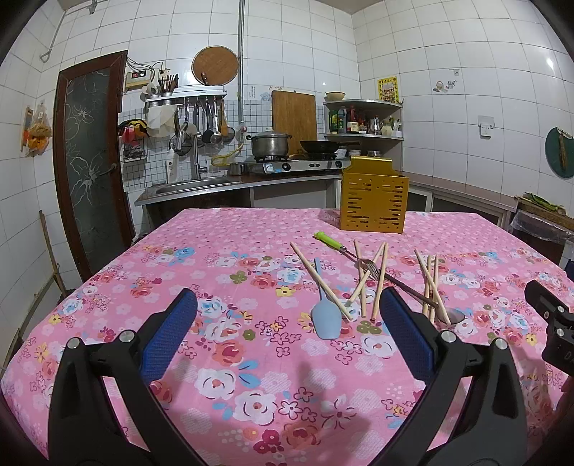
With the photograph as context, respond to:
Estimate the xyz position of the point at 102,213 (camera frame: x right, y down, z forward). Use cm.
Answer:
(-139.8, -11.2, 125.0)

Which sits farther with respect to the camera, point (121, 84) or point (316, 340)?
point (121, 84)

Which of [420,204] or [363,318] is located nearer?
[363,318]

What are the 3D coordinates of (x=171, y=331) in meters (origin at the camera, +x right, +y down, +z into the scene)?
(-0.050, 0.045, 0.079)

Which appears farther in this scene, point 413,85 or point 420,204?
point 413,85

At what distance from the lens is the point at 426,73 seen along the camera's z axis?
1.280 metres

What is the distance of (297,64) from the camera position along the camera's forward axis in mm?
1609

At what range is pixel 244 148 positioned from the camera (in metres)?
1.636

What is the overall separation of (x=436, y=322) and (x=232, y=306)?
252 millimetres

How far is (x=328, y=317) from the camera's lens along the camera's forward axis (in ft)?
0.762

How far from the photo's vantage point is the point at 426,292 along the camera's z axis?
25.7cm

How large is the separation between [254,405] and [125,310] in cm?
20.9

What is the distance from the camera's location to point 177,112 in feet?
4.235

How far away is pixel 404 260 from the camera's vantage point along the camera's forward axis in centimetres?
34.9

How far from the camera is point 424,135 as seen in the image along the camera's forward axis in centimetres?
154.2

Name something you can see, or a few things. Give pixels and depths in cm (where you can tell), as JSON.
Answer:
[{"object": "dark door", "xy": [90, 169]}, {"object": "light blue spatula", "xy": [325, 319], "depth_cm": 23.0}, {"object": "corner shelf", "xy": [362, 118], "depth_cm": 182.3}, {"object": "yellow slotted utensil holder", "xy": [373, 201], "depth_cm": 45.9}, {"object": "pink floral tablecloth", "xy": [222, 251], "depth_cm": 39.0}, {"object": "green-handled fork", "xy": [332, 242], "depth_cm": 41.0}]

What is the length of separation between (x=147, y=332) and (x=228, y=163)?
1655 mm

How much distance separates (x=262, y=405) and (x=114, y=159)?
5.696 ft
